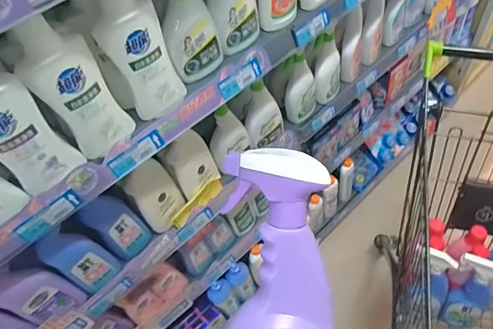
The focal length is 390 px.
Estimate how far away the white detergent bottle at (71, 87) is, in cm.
57.5
